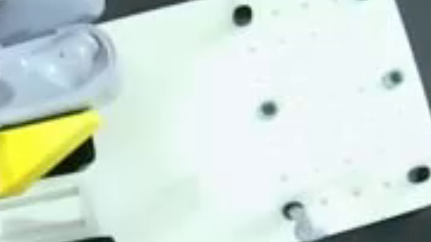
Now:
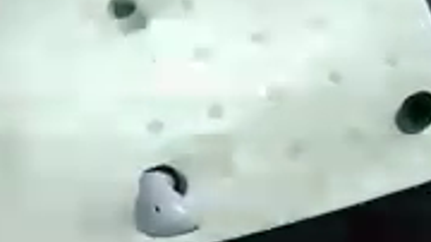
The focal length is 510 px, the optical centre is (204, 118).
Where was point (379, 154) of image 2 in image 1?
[397, 195]
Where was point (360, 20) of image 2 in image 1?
[392, 120]
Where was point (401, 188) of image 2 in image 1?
[399, 213]
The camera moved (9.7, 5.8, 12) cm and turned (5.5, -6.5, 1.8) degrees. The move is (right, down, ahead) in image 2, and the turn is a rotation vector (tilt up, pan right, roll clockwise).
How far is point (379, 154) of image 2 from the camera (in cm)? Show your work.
In image 1: (397, 195)
Lens distortion: too large to triangulate
Depth by eye ≈ 15.0 cm
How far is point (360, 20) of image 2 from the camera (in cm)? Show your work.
In image 1: (392, 120)
Lens distortion: too large to triangulate
Depth by eye ≈ 16.2 cm
